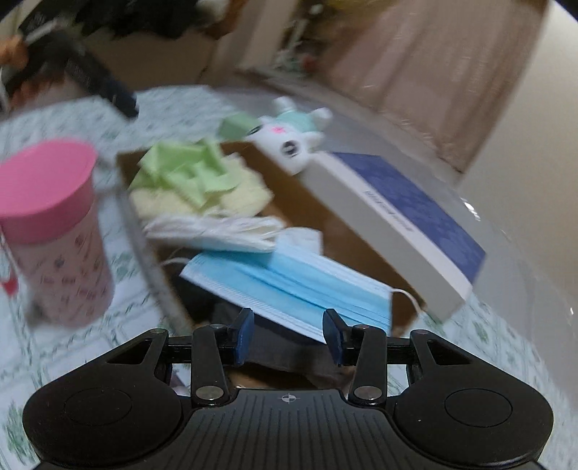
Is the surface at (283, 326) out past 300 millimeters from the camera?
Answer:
no
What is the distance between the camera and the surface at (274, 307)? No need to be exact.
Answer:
around 199 millimeters
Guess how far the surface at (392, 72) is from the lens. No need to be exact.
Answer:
around 1547 millimeters
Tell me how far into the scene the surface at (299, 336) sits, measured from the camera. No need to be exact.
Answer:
around 198 millimeters
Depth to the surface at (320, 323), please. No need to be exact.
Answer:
around 198 millimeters
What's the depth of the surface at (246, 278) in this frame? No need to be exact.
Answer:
around 212 millimeters
